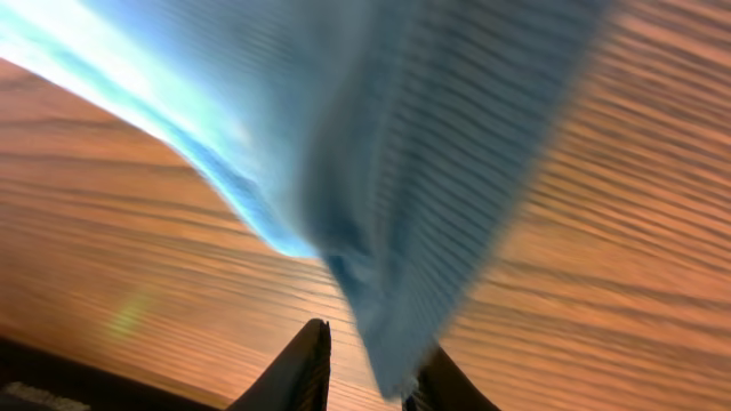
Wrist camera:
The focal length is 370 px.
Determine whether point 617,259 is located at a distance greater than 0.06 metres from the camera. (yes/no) yes
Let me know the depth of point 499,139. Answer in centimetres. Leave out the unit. 9.2
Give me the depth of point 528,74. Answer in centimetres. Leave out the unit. 8.2
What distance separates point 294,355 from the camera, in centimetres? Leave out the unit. 7.2
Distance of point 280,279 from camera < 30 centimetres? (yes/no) yes
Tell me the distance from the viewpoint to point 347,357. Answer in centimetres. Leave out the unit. 16.3
